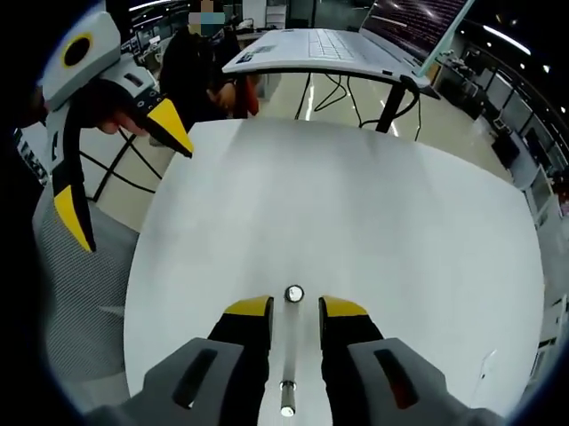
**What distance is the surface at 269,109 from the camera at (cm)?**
approx. 156.7 cm

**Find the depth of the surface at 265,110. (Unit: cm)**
approx. 155.9 cm

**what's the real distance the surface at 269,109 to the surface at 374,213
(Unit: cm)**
approx. 170.7 cm

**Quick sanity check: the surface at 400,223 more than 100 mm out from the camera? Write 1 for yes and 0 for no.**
1

